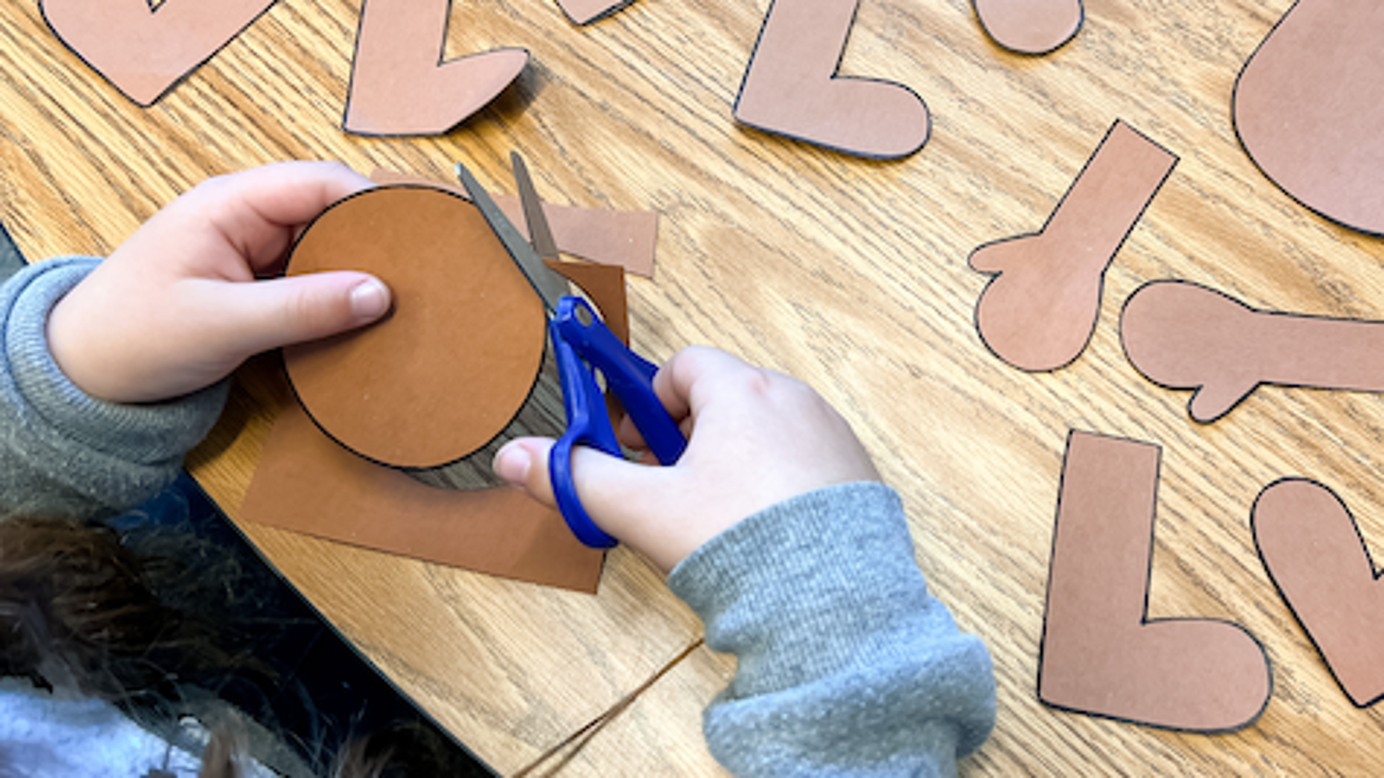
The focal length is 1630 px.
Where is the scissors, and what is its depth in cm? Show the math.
Pixel: (581, 359)
Endpoints: (514, 155), (613, 543)
Span in the image = √((613 − 514)² + (543 − 155)²) = 400 px
Actual span ≈ 12.3 cm
Depth = focal length × actual span / span in the image = 1630 × 12.3 / 400 = 50.1 cm
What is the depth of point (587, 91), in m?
0.578
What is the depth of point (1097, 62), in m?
0.580
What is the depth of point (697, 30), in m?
0.588
